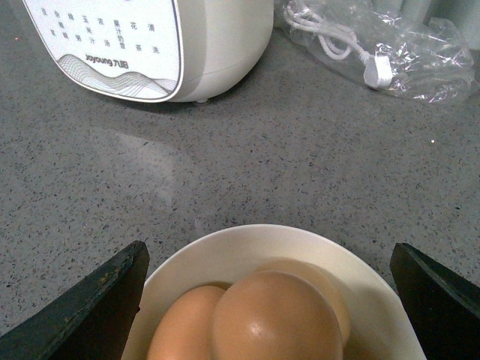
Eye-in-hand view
1. How far should the hand move laterally to line up with the white bowl at (226, 255)? (Unit: meters) Just the number. Use signs: + is right.
-0.015
2. Does the TCP fall short of the white bowl at (226, 255) after 0.05m along its heading? (Y/N)
N
